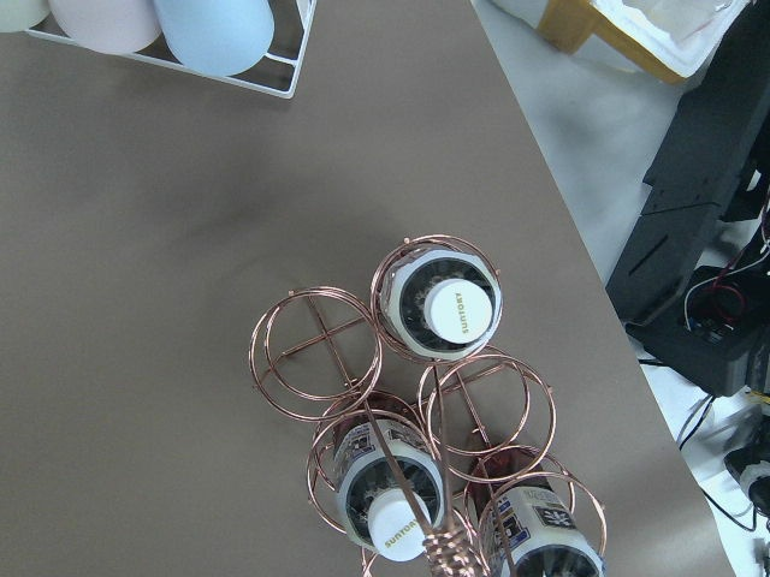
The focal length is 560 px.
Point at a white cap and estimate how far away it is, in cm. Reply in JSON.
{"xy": [458, 307], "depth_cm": 30.8}
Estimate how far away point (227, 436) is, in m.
0.480
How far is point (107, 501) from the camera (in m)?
0.479
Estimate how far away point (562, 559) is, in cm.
33.6
